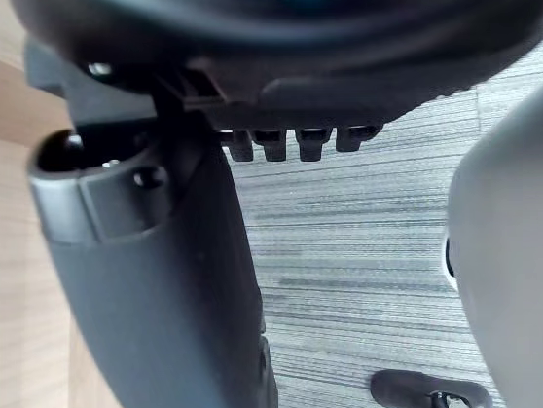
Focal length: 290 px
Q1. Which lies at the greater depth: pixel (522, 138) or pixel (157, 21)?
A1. Pixel (522, 138) lies farther out.

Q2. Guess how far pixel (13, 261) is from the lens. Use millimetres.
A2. Looks like 662 mm.

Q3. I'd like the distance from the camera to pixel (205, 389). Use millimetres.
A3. Its depth is about 69 mm.

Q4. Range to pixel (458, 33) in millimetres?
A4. I'd estimate 43 mm.

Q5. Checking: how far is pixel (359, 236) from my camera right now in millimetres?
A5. 592 mm or so.

